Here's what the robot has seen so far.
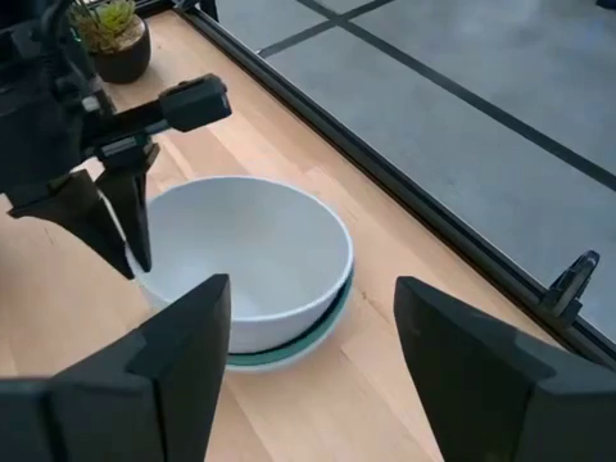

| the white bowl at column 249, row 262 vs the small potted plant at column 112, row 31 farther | the small potted plant |
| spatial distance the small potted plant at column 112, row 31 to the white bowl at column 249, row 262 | 0.39 m |
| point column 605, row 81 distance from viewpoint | 2.06 m |
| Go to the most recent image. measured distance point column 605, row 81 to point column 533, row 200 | 0.92 m |
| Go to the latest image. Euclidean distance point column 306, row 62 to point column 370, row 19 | 0.56 m |
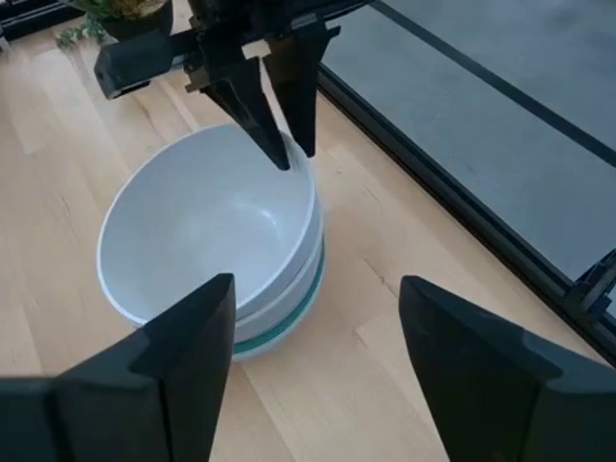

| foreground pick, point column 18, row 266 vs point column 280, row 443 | point column 280, row 443 |
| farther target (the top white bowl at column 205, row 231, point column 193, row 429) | the top white bowl at column 205, row 231 |
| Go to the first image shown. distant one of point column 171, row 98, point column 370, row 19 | point column 370, row 19 |
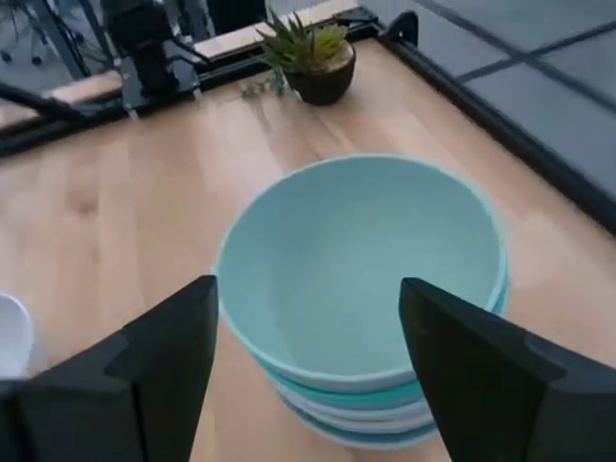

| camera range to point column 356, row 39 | 0.71 m |
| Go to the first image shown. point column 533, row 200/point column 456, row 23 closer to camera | point column 533, row 200 |
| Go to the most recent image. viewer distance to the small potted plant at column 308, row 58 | 0.54 m |
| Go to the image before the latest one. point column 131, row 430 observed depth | 0.05 m |
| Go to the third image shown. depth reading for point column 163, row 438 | 0.06 m |
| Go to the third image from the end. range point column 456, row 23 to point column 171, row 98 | 2.57 m |
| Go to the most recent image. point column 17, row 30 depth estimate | 3.39 m |
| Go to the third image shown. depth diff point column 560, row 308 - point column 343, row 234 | 0.07 m |
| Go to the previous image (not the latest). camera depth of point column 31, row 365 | 0.32 m |
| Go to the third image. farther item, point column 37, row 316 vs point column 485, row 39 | point column 485, row 39 |
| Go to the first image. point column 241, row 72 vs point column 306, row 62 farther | point column 306, row 62 |
